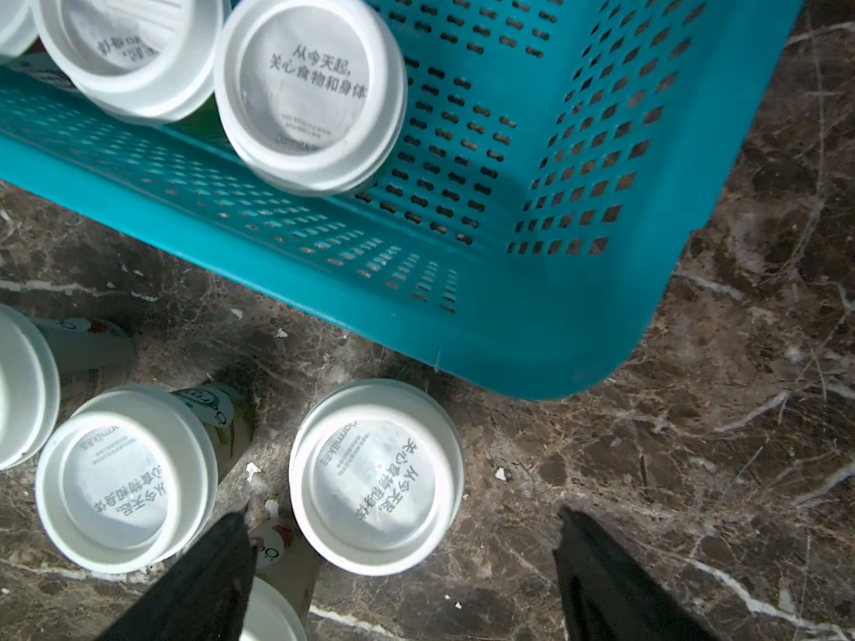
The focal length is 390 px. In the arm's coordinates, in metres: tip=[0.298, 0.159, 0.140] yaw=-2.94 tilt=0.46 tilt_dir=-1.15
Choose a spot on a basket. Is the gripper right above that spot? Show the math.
Basket: at (589, 70)
Spot straight below the gripper: (416, 446)
Error right in the picture ≈ 0.075 m
Error up in the picture ≈ 0.152 m
Picture right, in the arm's axes = (cos(yaw), sin(yaw)) = (cos(-2.94), sin(-2.94)) = (-0.980, -0.200)
Picture up, in the arm's axes = (-sin(yaw), cos(yaw)) = (0.200, -0.980)
Move = error right * picture right + error up * picture up = 0.075 * (-0.980, -0.200) + 0.152 * (0.200, -0.980) = (-0.043, -0.164) m
Goal = tip + move = (0.298, 0.159) + (-0.043, -0.164) = (0.255, -0.005) m
Length of the move = sqrt((-0.043)^2 + (-0.164)^2) = 0.170 m
Lined up (within 0.02 m)? 0.170 >= 0.02, so no
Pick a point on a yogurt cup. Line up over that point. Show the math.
Yogurt cup: at (376, 451)
Spot straight below the gripper: (416, 446)
Error right in the picture ≈ -0.017 m
Error up in the picture ≈ -0.006 m
Picture right, in the arm's axes = (cos(yaw), sin(yaw)) = (cos(-2.94), sin(-2.94)) = (-0.980, -0.200)
Picture up, in the arm's axes = (-sin(yaw), cos(yaw)) = (0.200, -0.980)
Move = error right * picture right + error up * picture up = -0.017 * (-0.980, -0.200) + (-0.006) * (0.200, -0.980) = (0.015, 0.009) m
Goal = tip + move = (0.298, 0.159) + (0.015, 0.009) = (0.313, 0.168) m
Length of the move = sqrt(0.015^2 + 0.009^2) = 0.017 m
Lined up before the move (within 0.02 m)? 0.017 < 0.02, so yes
